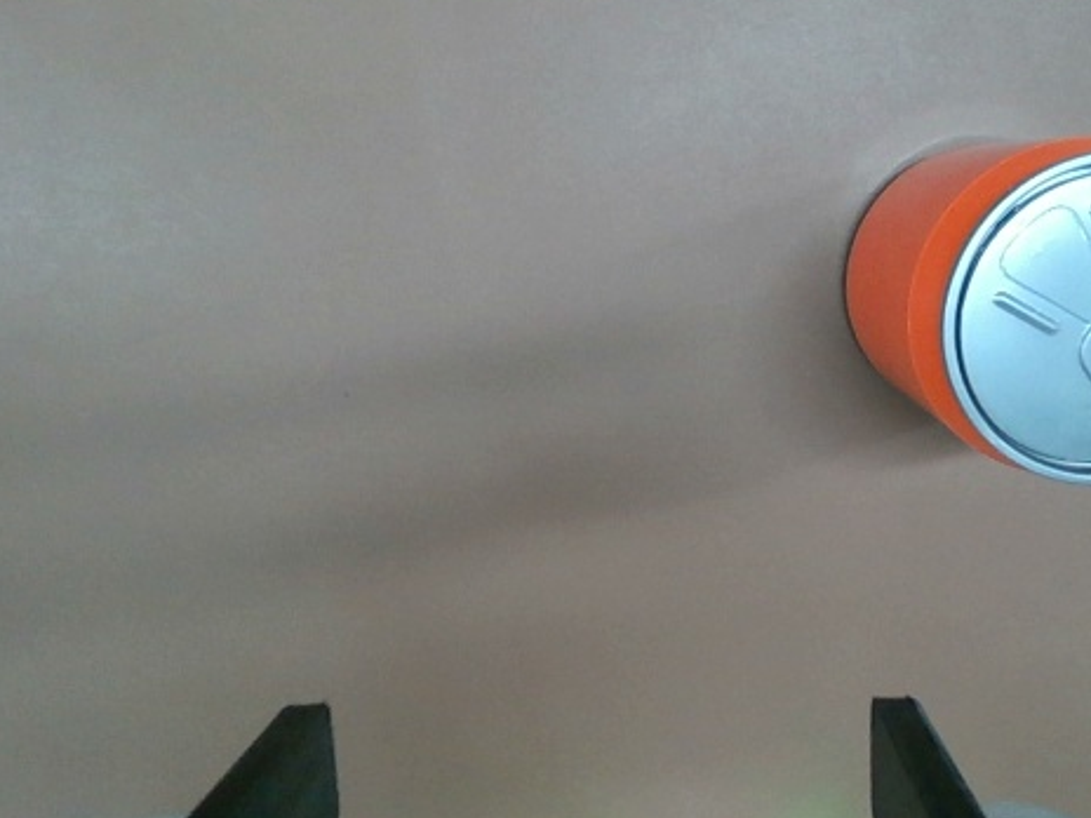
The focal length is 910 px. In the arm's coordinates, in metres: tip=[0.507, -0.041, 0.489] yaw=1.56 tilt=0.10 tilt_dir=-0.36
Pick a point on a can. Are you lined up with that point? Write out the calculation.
Can: at (1068, 297)
Where the gripper would land: (664, 324)
Gap right in the image ≈ 0.198 m
Gap up in the image ≈ 0.040 m
Image right, in the arm's axes = (cos(yaw), sin(yaw)) = (cos(1.56), sin(1.56)) = (0.011, 1.000)
Image up, in the arm's axes = (-sin(yaw), cos(yaw)) = (-1.000, 0.011)
Move = gap right × image right + gap up × image up = 0.198 × (0.011, 1.000) + 0.040 × (-1.000, 0.011) = (-0.038, 0.198) m
Target = tip + move = (0.507, -0.041) + (-0.038, 0.198) = (0.469, 0.157) m
Length of the move = √((-0.038)² + 0.198²) = 0.202 m
Lined up (within 0.02 m)? 0.202 ≥ 0.02, so no
